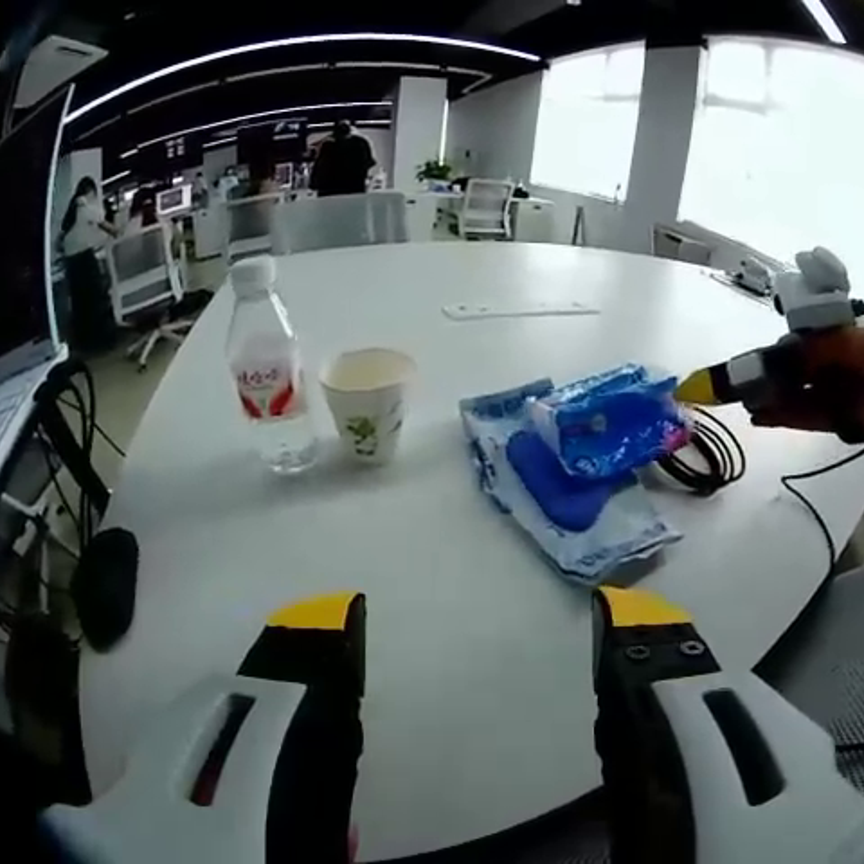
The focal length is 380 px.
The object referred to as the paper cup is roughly 92 millimeters long.
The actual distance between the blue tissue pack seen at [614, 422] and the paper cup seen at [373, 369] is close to 209 millimeters.
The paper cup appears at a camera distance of 307 millimeters.
